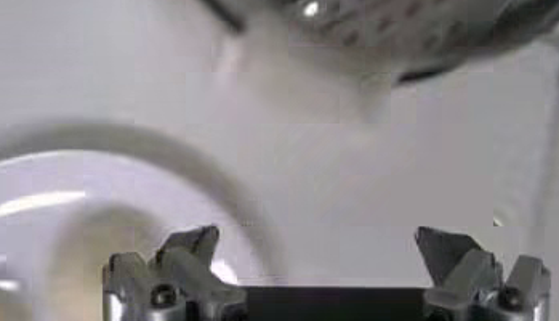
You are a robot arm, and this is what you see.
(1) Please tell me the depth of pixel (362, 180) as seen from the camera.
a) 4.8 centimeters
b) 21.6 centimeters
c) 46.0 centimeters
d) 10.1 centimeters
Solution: c)
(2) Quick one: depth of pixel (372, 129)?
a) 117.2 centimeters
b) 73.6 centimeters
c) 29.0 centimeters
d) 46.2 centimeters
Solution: d)
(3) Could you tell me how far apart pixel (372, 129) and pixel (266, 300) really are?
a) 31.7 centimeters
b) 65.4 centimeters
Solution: a)
